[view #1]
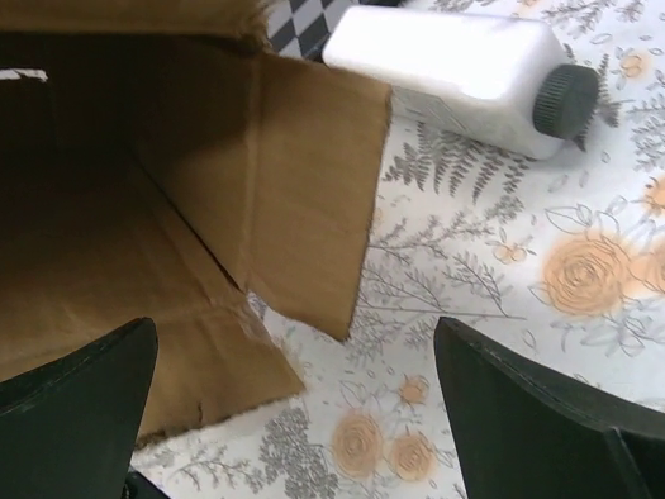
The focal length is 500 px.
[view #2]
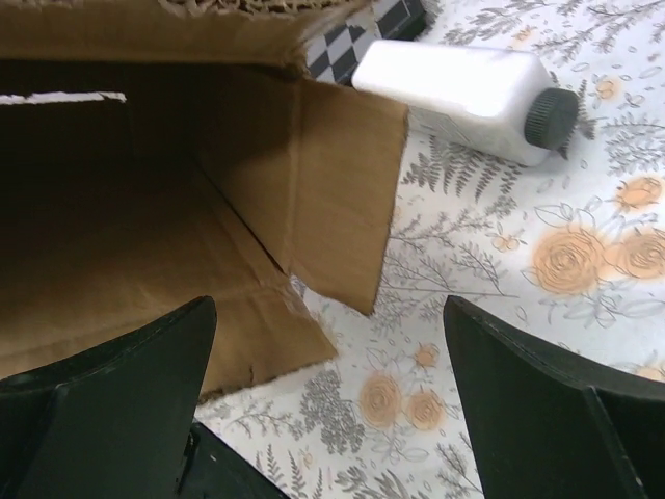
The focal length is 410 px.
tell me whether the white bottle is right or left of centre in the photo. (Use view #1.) right
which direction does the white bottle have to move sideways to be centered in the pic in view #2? left
